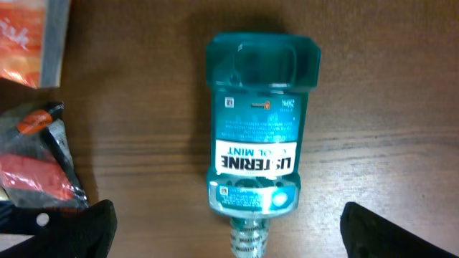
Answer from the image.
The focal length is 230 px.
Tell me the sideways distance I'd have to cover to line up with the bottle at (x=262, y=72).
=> Compared with the fingertips, the bottle at (x=262, y=72) sits off to the side by 2.1 cm right.
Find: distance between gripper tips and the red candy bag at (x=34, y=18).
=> The red candy bag at (x=34, y=18) sits 16.9 cm from the gripper's fingertips.
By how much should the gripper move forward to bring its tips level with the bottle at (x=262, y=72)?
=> The along-axis distance from the fingertips to the bottle at (x=262, y=72) works out to 7.7 cm.
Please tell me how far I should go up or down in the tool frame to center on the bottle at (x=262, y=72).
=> The gripper's vertical error to the bottle at (x=262, y=72), expressed in its own frame, is 4.2 cm up.
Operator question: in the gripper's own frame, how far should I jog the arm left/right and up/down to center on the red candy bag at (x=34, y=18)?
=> The alignment correction needed for the red candy bag at (x=34, y=18) in the gripper's own frame is 12.4 cm left and 7.4 cm up.
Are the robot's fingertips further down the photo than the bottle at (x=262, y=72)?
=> Yes.
